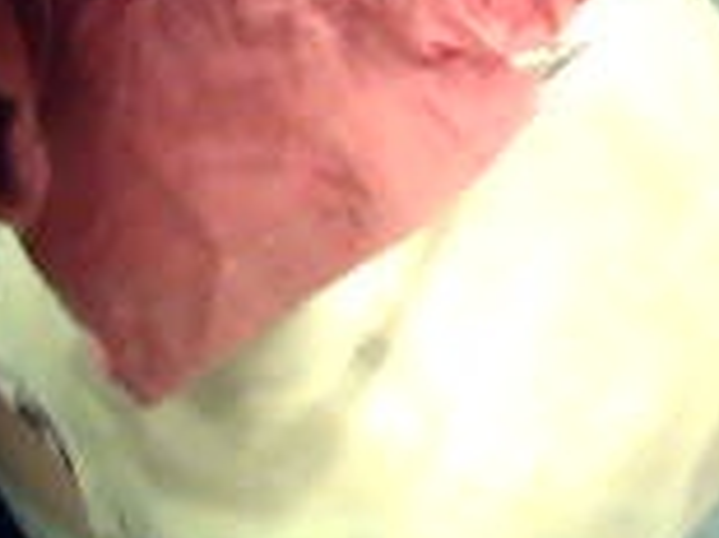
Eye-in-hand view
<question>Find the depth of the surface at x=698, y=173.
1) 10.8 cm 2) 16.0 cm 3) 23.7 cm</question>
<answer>2</answer>
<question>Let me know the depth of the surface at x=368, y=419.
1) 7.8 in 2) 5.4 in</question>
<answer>1</answer>
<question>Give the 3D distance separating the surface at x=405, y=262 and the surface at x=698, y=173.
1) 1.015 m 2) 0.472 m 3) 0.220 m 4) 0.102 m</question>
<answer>3</answer>
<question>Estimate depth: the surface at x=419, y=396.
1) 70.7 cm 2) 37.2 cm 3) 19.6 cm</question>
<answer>3</answer>
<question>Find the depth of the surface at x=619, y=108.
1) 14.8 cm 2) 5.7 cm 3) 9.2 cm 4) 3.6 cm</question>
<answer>1</answer>
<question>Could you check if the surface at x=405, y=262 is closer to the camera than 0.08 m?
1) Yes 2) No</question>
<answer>2</answer>
